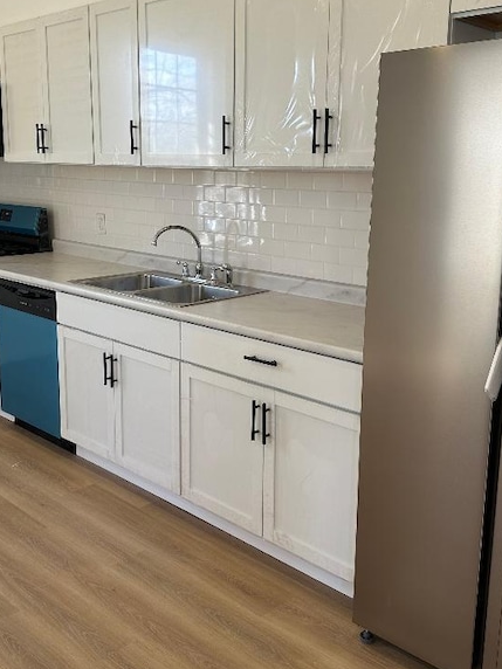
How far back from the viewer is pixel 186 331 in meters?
2.87

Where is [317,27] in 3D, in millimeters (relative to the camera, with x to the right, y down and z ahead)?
(242, -1117, 2530)

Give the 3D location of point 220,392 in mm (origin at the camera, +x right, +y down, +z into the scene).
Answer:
(-120, 226, 2789)

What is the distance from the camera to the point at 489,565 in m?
2.01

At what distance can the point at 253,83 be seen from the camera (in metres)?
2.77

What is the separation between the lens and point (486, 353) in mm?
1888

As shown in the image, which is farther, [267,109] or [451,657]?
[267,109]

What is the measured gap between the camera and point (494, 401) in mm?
1908

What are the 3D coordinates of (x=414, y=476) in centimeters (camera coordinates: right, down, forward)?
(48, 41, 210)

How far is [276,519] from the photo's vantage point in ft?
8.83

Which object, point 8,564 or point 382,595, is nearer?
point 382,595

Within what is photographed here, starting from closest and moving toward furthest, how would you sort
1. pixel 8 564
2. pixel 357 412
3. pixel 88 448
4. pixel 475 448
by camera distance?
pixel 475 448 < pixel 357 412 < pixel 8 564 < pixel 88 448

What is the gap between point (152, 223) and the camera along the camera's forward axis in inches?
154

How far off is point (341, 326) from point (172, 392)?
0.80m

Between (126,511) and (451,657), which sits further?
(126,511)

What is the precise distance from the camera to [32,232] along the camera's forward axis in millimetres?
4542

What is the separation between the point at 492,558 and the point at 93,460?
2222mm

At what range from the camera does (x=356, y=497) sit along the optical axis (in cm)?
240

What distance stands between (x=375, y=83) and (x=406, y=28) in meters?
0.20

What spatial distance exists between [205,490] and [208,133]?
1.50 metres

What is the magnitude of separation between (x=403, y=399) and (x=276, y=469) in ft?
2.38

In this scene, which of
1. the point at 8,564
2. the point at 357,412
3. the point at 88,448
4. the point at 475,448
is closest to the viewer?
the point at 475,448

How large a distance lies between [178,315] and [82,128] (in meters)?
1.38
